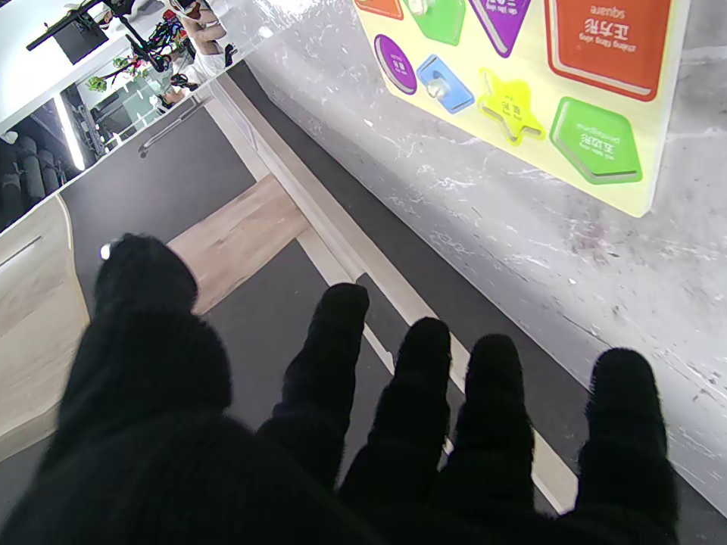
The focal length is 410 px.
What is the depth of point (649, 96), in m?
0.155
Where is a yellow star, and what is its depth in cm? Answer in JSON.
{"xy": [506, 99], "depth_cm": 22.6}
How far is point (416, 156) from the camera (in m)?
0.417
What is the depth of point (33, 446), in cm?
64.8
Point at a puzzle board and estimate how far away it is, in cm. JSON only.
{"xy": [546, 73], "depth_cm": 18.9}
